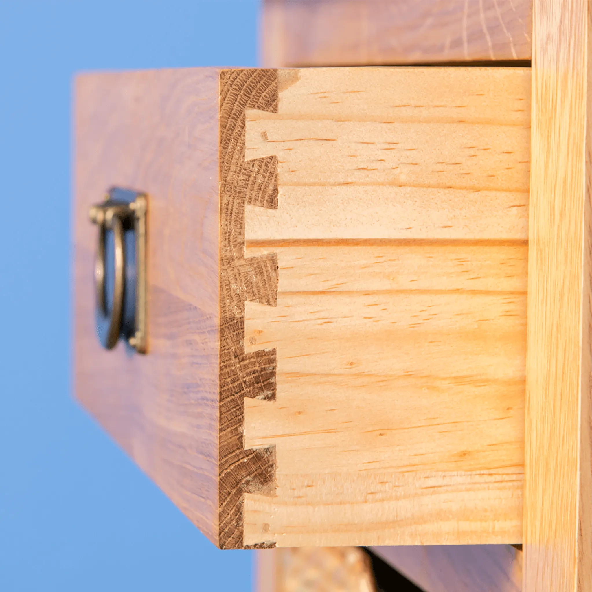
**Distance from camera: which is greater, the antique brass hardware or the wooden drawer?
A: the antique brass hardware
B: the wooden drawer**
A

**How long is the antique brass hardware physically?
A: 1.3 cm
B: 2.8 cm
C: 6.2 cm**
C

